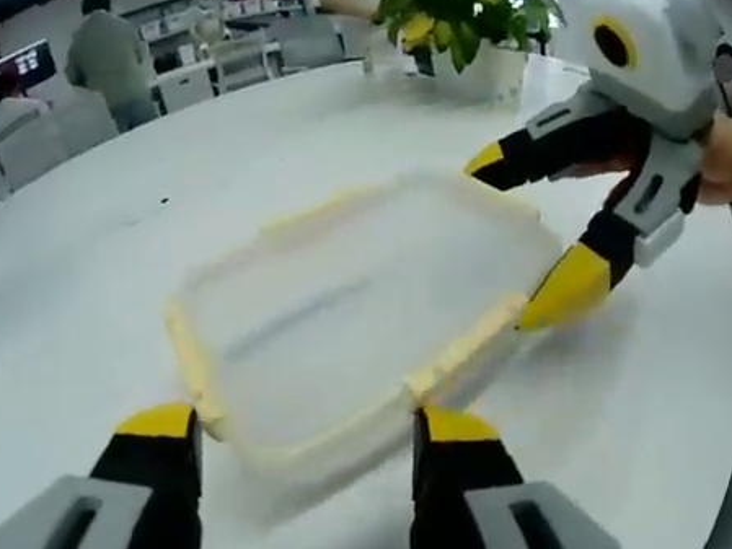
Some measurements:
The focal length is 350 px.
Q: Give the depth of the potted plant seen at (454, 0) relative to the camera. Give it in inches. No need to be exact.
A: 17
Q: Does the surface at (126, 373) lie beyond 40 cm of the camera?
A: No
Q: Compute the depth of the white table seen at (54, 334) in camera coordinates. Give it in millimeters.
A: 204
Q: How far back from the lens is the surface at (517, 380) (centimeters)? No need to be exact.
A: 18
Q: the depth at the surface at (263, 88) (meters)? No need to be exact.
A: 0.83
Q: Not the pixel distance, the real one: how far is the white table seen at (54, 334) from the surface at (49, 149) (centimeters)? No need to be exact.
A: 107
